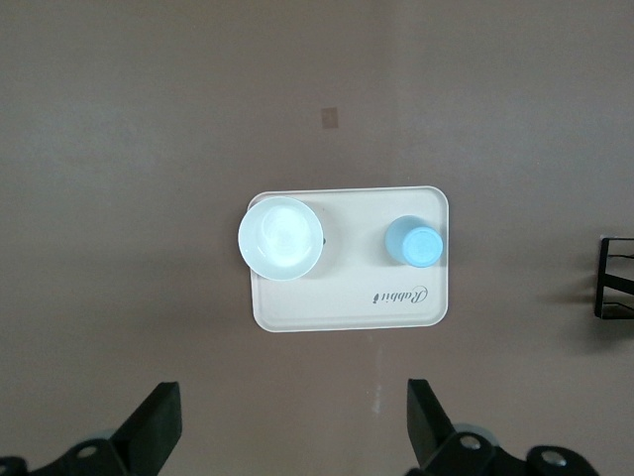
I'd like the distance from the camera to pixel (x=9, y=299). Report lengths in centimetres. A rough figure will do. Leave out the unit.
60

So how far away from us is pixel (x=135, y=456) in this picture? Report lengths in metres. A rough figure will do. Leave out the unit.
0.11

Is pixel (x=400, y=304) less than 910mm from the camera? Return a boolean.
True

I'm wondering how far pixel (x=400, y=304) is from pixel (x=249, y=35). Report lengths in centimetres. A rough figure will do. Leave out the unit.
46

